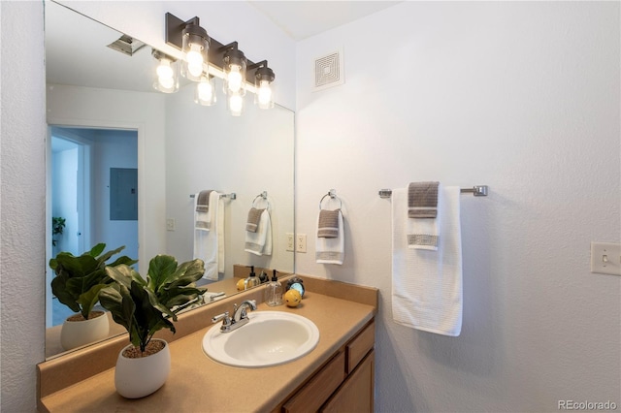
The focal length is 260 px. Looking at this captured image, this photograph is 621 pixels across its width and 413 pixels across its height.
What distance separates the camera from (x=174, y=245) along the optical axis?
3.77 feet

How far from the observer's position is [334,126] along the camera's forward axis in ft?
5.23

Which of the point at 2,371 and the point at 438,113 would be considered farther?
the point at 438,113

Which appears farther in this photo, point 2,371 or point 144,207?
point 144,207

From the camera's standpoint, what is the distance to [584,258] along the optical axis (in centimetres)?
102

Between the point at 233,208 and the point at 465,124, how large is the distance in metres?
1.26

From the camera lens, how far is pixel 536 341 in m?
1.10

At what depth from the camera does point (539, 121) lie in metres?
1.09

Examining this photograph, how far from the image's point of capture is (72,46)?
0.85 m

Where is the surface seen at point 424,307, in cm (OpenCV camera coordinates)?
(52, 46, 120)

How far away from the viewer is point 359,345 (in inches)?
49.2

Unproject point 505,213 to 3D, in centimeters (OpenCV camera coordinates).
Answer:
(86, 3, 116)

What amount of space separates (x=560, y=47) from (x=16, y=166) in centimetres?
192

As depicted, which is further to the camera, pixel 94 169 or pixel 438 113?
pixel 438 113

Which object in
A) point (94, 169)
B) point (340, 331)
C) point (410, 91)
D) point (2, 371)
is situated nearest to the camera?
point (2, 371)

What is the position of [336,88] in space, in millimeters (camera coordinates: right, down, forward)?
(155, -711, 1582)

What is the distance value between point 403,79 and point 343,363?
141 cm

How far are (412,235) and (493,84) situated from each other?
77 centimetres

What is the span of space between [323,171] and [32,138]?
1.25m

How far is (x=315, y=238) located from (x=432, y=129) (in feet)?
2.93

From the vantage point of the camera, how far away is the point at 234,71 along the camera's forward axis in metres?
1.27

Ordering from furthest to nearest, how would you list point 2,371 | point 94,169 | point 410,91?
point 410,91 → point 94,169 → point 2,371

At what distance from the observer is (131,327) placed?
713mm
